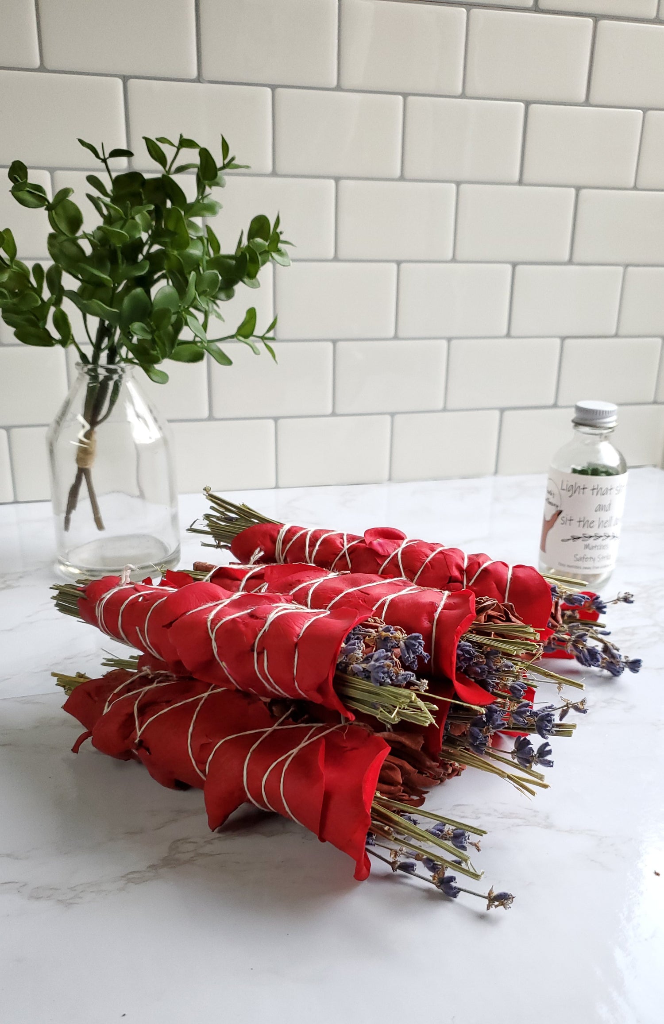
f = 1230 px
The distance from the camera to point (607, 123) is 0.883 m.
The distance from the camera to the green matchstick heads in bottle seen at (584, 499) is 0.692 m.
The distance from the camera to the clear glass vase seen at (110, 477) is 0.720 m.
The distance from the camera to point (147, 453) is 0.718 m.
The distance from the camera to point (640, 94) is 0.884 m.
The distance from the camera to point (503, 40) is 0.842 m.
